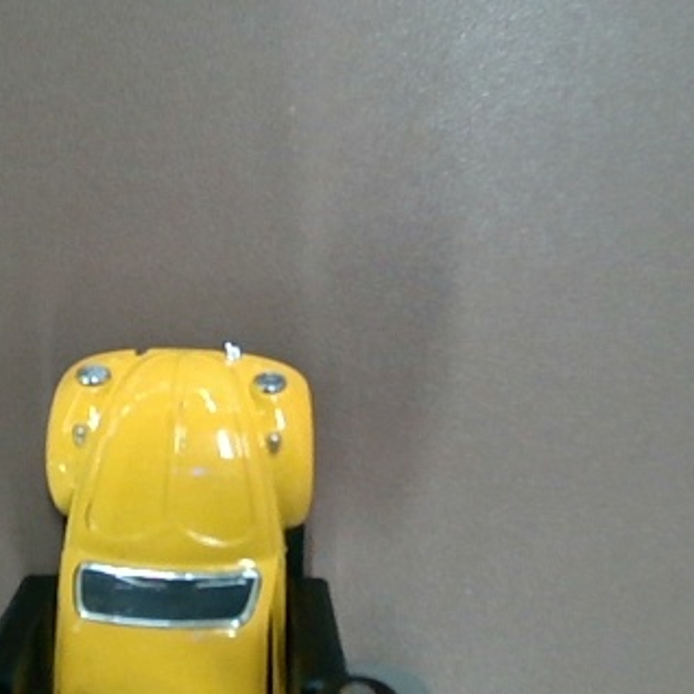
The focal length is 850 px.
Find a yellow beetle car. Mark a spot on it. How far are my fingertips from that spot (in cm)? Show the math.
Where the fingertips would meet: at (179, 625), depth ≈ 16.4 cm
Yellow beetle car: at (177, 450), depth ≈ 13.3 cm
Ahead = object depth - fingertip depth = 13.3 - 16.4 = -3.1 cm
Right of the fingertips ≈ 0.2 cm
Down from the fingertips ≈ -3.9 cm
Straight-line distance = √(ahead² + right² + down²) = √((-3.1)² + 0.2² + (-3.9)²) = 5.0 cm
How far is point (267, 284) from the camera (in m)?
0.158
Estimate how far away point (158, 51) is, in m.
0.153
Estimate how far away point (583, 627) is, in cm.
15.5
